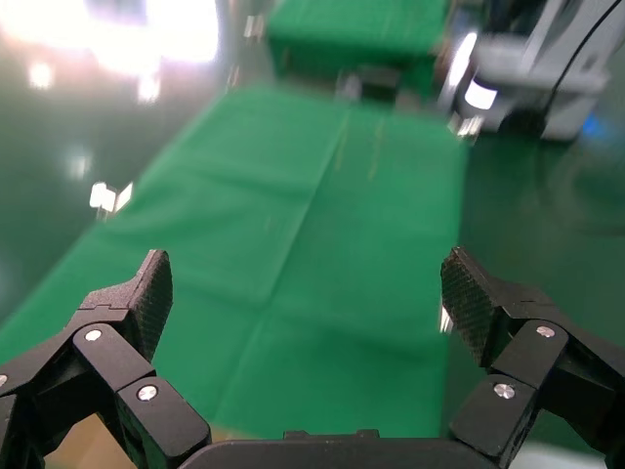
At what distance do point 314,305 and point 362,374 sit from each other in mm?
130

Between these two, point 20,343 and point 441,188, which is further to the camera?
point 441,188

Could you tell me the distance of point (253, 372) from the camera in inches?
22.52

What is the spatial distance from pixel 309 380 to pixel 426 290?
25.4 centimetres

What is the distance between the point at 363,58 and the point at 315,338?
1347 mm

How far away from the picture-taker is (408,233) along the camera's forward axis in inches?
31.51

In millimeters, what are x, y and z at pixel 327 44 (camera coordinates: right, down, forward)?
(55, -725, 1634)

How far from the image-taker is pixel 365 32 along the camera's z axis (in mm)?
1683

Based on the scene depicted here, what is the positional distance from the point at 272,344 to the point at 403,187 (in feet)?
1.519

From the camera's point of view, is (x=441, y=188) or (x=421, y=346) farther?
(x=441, y=188)

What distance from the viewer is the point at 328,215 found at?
0.819 meters

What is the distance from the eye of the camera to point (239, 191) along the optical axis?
33.34 inches

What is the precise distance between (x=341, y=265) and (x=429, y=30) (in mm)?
1414

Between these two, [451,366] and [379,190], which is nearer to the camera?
[451,366]

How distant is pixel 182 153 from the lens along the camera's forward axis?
917 mm

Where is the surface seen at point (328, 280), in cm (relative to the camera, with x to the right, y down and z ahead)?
(2.5, 7.6, 70.2)

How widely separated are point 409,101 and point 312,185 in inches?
41.69

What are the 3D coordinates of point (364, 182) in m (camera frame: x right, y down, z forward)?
(0.107, -0.109, 0.903)

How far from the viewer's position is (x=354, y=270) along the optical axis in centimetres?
72.2

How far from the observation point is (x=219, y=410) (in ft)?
1.736

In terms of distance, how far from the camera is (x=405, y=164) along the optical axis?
0.963 meters
